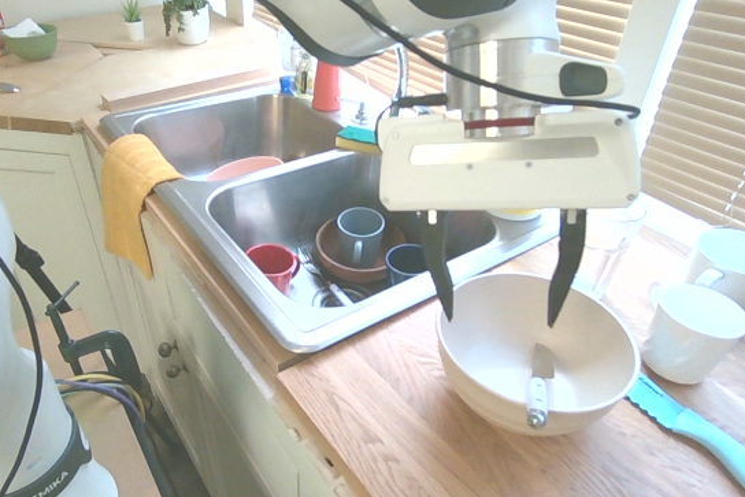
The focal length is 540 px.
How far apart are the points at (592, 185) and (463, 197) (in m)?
0.10
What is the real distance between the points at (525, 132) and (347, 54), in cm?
15.5
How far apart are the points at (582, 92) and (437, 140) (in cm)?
11.1
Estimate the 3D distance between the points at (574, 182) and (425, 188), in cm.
11.4
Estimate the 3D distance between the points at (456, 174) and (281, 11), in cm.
19.3
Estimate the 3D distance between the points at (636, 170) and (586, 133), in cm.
4.3
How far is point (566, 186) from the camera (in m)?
0.41
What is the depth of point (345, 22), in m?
0.39
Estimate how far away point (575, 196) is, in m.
0.41
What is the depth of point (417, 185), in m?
0.46
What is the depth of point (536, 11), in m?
0.39
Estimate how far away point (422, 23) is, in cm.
35.8
